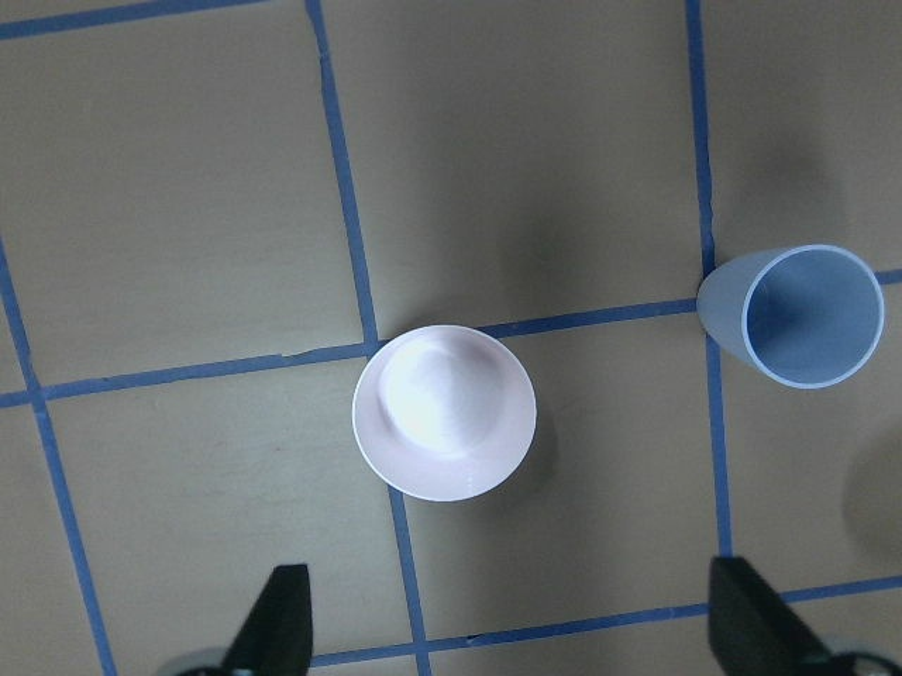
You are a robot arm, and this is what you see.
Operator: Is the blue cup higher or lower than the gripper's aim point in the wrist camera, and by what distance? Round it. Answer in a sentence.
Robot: The end-effector-frame vertical offset from the gripper line to the blue cup comes out to 2 inches up.
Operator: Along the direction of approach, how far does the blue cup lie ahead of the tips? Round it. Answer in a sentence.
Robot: The forward offset of the blue cup from the gripper's fingertips along the tool axis is 11 inches.
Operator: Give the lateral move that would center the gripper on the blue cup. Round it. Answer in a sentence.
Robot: Centering the tool tip on the blue cup calls for a sideways translation of 8 inches right.
